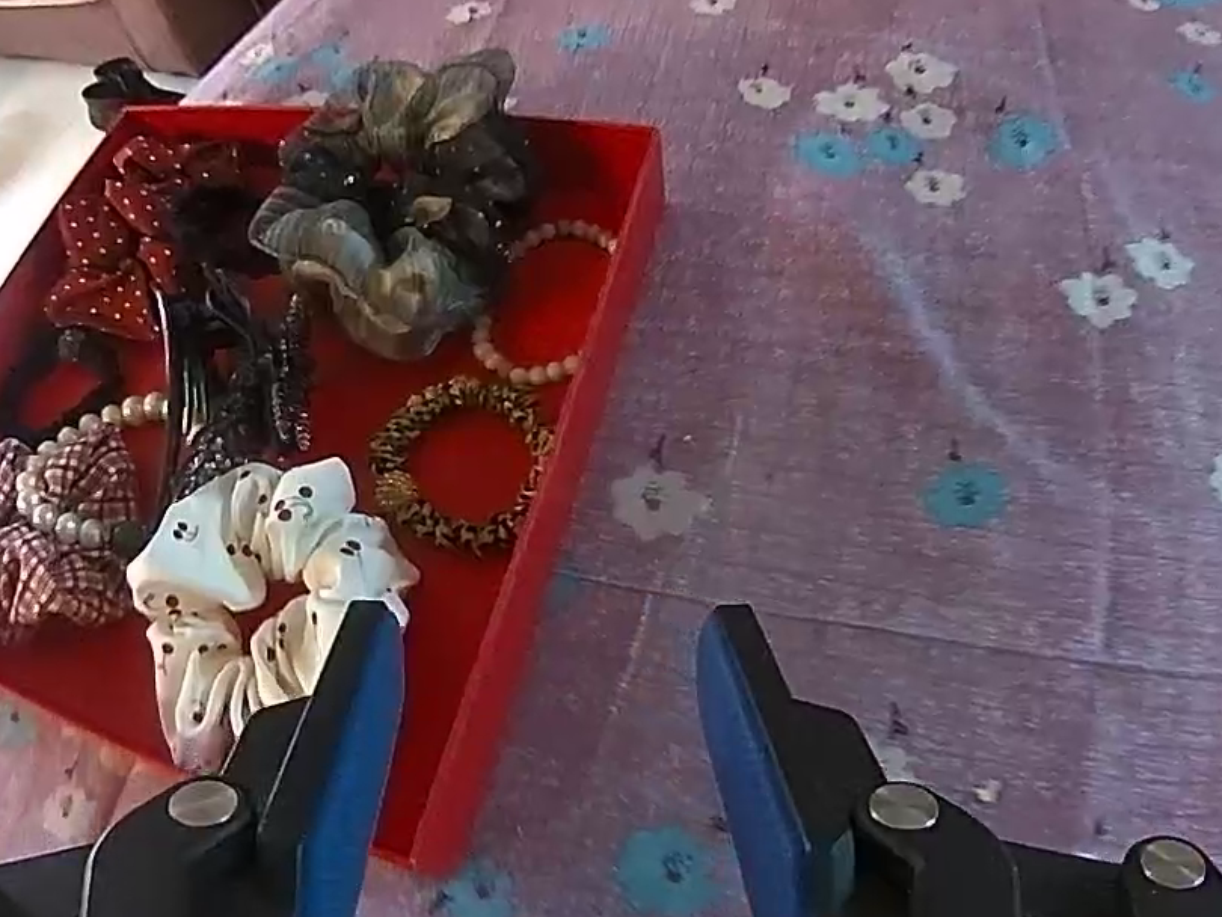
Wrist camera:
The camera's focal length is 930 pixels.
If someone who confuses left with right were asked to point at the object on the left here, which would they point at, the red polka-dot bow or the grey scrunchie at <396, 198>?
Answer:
the grey scrunchie
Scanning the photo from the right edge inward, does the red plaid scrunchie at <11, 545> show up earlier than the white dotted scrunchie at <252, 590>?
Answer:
no
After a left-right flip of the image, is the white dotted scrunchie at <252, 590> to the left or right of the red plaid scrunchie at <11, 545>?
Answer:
left
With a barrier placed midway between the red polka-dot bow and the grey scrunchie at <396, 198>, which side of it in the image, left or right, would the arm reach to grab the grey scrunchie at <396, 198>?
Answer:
right
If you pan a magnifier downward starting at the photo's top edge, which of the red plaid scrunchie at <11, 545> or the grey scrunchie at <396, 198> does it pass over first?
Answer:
the grey scrunchie
